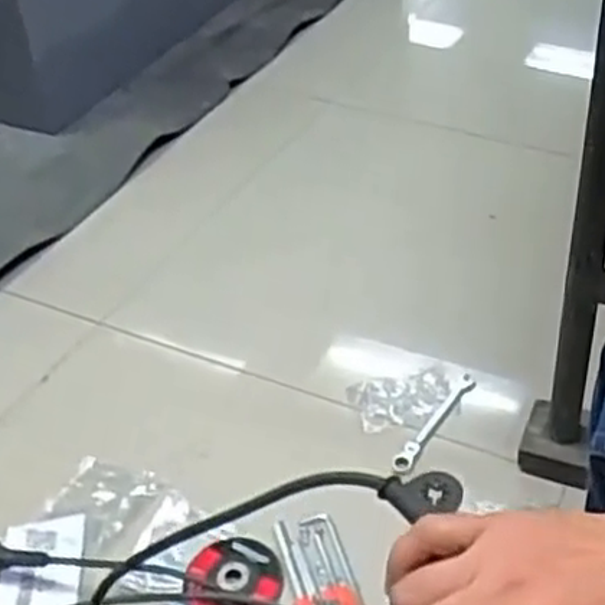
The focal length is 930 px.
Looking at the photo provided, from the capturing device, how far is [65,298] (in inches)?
49.72

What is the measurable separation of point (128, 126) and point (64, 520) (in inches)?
29.37

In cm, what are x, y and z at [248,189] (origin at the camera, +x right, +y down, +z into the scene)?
(-7.4, -16.3, 134.4)

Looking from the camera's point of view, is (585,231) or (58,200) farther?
(58,200)

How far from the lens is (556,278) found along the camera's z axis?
132.8 cm

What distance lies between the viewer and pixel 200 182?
133.1 cm

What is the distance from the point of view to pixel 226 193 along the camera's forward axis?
4.391 ft

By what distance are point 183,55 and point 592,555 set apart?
1.36m

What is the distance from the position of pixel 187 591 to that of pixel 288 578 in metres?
0.09

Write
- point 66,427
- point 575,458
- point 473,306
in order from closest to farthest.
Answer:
point 575,458 → point 66,427 → point 473,306

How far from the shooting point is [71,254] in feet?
4.16

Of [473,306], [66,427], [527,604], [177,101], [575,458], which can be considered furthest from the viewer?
[177,101]

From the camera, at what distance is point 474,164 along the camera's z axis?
1.32 meters

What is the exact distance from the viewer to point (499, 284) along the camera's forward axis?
1.34 meters

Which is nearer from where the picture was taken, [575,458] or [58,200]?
[575,458]

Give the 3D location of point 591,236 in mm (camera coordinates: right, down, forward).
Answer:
(249, -56, 772)

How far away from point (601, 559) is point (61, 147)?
127.3cm

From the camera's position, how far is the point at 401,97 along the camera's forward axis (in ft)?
5.78

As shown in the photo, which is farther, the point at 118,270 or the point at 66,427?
the point at 118,270

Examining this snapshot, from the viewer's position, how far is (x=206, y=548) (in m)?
0.93

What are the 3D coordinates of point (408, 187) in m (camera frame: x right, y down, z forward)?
(0.155, -0.167, 1.335)

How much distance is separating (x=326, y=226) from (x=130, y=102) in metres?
0.41

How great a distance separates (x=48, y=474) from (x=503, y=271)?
2.212 ft
